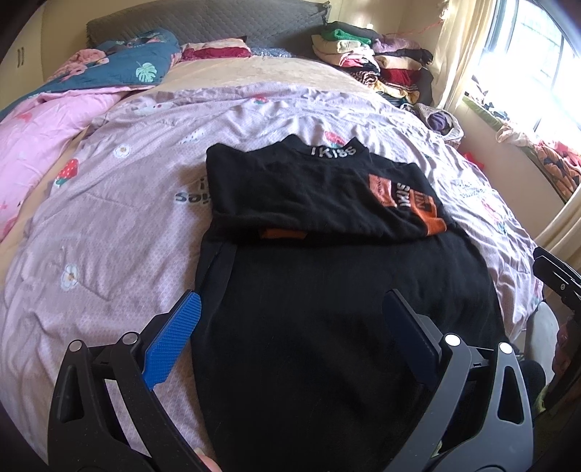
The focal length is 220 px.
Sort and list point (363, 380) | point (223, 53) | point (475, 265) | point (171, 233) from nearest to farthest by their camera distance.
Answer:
point (363, 380) < point (171, 233) < point (475, 265) < point (223, 53)

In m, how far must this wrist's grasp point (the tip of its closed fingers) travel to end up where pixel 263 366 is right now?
0.080

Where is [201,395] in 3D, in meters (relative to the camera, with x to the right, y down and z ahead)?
(-0.069, 0.128, 0.129)

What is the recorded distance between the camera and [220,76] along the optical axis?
76.8 cm

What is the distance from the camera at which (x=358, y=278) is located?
222mm

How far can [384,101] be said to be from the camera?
0.847 meters

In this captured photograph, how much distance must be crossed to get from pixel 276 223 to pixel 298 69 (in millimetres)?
1182

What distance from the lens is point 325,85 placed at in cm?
84.7

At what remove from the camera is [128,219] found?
0.750ft

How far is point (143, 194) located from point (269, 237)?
190 millimetres

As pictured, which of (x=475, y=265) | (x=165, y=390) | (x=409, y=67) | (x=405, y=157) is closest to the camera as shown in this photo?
(x=165, y=390)

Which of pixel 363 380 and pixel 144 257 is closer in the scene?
pixel 363 380

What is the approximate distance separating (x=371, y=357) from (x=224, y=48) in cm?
177.5

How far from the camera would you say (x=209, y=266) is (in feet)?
0.667

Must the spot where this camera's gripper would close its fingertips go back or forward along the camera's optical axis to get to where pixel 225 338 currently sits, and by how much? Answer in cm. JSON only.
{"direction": "forward", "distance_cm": 3.0}

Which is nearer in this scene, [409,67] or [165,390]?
[165,390]

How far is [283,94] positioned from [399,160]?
37.6 cm

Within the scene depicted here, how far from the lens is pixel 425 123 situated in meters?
1.289

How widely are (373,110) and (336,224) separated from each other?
2.101ft

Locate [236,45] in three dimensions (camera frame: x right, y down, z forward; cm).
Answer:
(-39.2, -135.3, 117.7)

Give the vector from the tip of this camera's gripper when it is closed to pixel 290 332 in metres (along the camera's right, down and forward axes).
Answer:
(0.001, 0.050, 0.043)

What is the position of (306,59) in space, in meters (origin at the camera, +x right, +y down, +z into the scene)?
(0.128, -1.351, 1.376)

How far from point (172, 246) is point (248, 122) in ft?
1.064

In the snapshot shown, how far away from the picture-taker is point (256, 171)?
0.973 ft

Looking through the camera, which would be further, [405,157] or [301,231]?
[405,157]

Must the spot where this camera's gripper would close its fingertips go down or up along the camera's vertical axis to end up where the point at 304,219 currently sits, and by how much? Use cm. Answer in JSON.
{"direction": "up", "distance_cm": 4.7}

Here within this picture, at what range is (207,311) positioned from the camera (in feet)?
0.560
